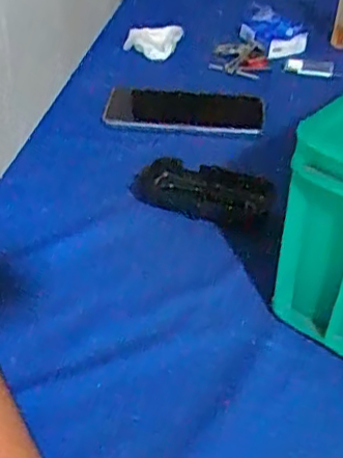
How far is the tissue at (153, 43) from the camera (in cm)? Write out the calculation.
Endpoints: (123, 45), (180, 40)
True size ≈ 7.0 cm
Size in pixels = √((180 - 123)² + (45 - 40)²) = 57 px
Focal length ≈ 640 px
Depth = focal length · true size / size in pixels = 640 · 7.0 / 57 = 78.6 cm
